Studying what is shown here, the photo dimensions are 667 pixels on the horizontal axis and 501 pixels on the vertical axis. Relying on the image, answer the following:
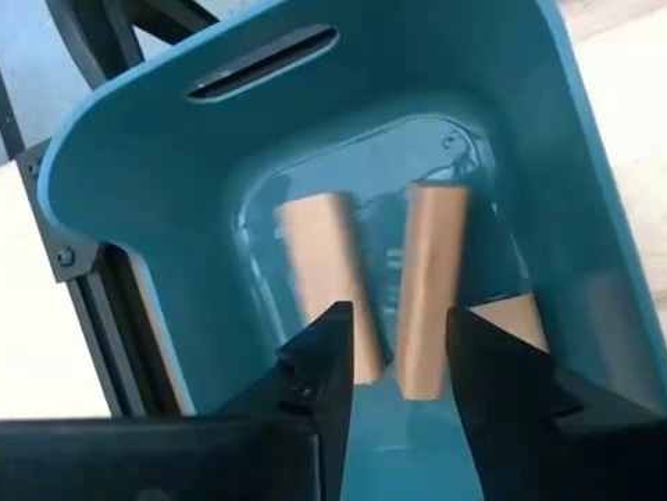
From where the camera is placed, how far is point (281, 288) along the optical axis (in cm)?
19.2

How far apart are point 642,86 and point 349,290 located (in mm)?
126

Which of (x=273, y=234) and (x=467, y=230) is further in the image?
(x=273, y=234)

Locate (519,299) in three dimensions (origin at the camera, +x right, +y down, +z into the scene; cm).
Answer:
(6.5, 1.7, 15.2)

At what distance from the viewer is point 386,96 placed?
16.4cm

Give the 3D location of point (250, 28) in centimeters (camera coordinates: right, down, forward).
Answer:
(-1.9, -5.1, 10.6)

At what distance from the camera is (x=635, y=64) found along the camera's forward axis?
14.8 cm

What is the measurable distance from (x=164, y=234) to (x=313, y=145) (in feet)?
0.214

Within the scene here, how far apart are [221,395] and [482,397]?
11.1cm

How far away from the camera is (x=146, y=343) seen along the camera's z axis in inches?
8.29

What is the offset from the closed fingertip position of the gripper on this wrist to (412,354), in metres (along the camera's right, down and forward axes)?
(0.008, 0.014, 0.041)

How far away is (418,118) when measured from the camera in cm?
16.8

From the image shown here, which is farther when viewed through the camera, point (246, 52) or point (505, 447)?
point (246, 52)

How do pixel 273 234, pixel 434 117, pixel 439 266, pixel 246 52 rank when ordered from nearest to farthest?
pixel 246 52 → pixel 439 266 → pixel 434 117 → pixel 273 234

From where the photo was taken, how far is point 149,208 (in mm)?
160

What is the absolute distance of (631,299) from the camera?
0.088 meters

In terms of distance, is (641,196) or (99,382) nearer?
(641,196)

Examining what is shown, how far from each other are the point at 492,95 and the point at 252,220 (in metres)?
0.106

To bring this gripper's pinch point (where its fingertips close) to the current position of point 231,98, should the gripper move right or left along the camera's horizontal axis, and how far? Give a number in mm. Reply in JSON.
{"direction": "left", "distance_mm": 48}

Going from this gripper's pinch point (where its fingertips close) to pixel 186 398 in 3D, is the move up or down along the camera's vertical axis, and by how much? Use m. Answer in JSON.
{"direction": "down", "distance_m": 0.030}

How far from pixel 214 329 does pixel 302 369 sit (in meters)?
0.110

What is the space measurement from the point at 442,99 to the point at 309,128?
51 millimetres

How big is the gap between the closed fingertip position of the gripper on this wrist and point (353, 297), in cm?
6.4

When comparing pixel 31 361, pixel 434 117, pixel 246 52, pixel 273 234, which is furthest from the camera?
pixel 31 361

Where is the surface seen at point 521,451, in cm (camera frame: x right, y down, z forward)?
(2.9, 3.1, 6.7)

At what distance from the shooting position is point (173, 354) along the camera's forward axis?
6.21 inches

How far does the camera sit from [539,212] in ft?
0.458
